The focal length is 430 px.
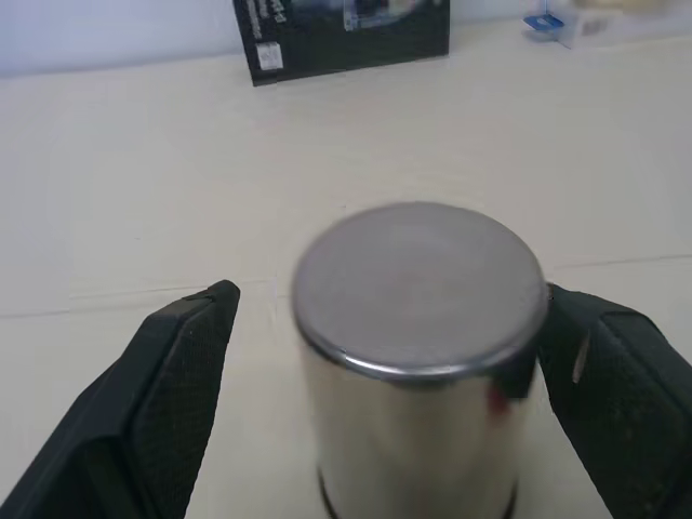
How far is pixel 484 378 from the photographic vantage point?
69 mm

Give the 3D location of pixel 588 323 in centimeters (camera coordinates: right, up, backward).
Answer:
(4.1, -1.1, -7.2)

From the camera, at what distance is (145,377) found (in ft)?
0.200

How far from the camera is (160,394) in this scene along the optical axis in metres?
0.062

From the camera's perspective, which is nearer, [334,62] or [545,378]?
[545,378]

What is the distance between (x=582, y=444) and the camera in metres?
0.075

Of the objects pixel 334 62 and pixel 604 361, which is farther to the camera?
pixel 334 62

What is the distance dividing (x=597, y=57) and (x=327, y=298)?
39.9 centimetres

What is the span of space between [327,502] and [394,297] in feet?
0.165

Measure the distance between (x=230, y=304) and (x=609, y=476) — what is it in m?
0.079

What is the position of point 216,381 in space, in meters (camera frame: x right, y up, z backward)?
(-0.026, -0.024, -0.085)

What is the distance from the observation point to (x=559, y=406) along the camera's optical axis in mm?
81

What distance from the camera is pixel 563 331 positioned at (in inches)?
3.09

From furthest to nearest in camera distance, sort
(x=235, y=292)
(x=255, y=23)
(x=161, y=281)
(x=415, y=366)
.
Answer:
(x=255, y=23) > (x=161, y=281) > (x=235, y=292) > (x=415, y=366)

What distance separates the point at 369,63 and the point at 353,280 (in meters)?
0.371

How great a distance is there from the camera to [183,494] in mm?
68

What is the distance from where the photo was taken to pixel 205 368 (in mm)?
79

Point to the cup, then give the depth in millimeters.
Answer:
[421, 356], 66 millimeters
